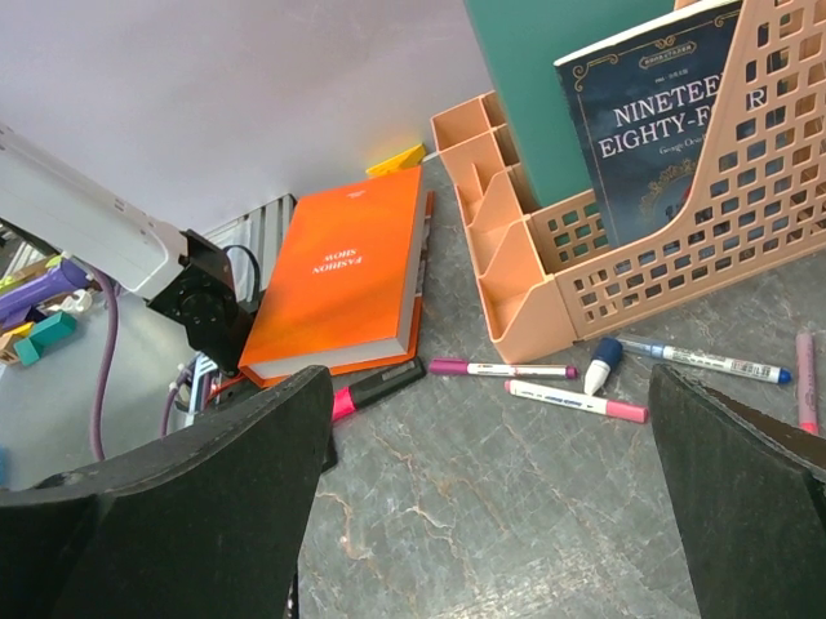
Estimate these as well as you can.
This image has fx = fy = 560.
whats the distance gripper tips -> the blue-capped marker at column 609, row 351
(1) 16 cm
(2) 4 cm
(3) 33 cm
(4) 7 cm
3
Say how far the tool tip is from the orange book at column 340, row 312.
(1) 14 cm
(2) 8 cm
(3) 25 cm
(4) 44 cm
4
